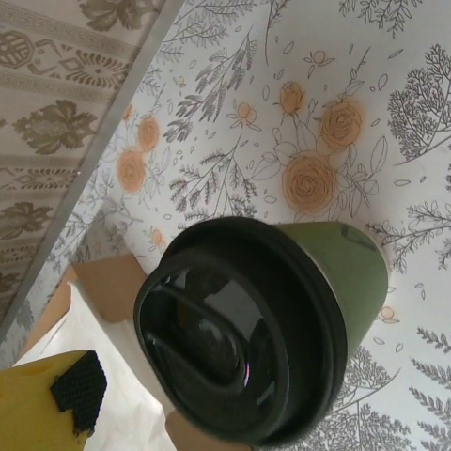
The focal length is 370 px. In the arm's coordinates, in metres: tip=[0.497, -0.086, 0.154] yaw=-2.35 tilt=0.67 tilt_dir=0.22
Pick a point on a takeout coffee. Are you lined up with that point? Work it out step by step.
Takeout coffee: pixel (257, 319)
Spot straight below the gripper: (331, 329)
Offset right in the image ≈ -0.019 m
Offset up in the image ≈ 0.004 m
Image right, in the arm's axes = (cos(yaw), sin(yaw)) = (cos(-2.35), sin(-2.35)) = (-0.703, -0.711)
Image up, in the arm's axes = (-sin(yaw), cos(yaw)) = (0.711, -0.703)
Move = offset right * image right + offset up * image up = -0.019 * (-0.703, -0.711) + 0.004 * (0.711, -0.703) = (0.016, 0.011) m
Goal = tip + move = (0.497, -0.086) + (0.016, 0.011) = (0.513, -0.075) m
Distance to move = sqrt(0.016^2 + 0.011^2) = 0.019 m
Lined up (within 0.02 m)? 0.019 < 0.02, so yes
